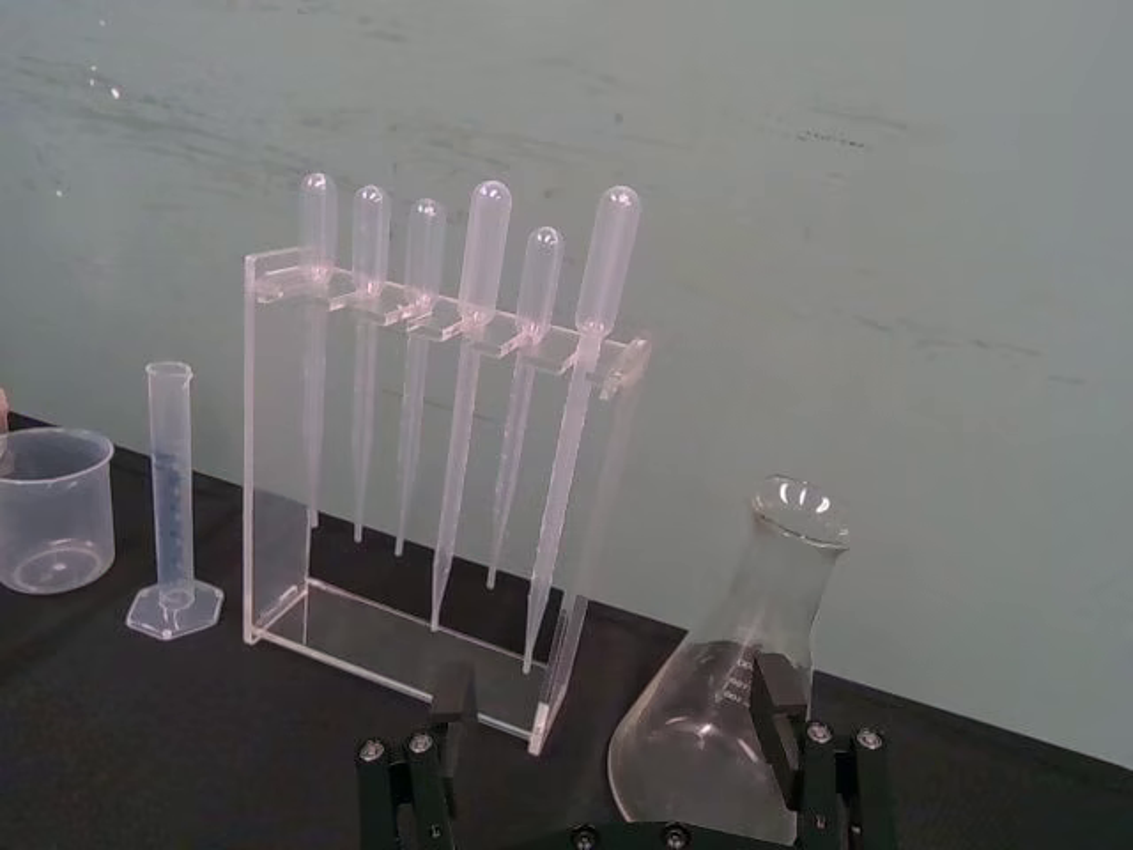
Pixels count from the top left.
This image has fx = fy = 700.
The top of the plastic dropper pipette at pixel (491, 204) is 23 centimetres above the work surface.
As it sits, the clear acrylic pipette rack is 18 centimetres tall.
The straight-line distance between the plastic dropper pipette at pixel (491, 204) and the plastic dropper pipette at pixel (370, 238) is 5 centimetres.
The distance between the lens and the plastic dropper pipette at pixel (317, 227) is 27 centimetres.
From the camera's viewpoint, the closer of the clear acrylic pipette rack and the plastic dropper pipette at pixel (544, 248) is the plastic dropper pipette.
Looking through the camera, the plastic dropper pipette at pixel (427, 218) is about 25 centimetres away.
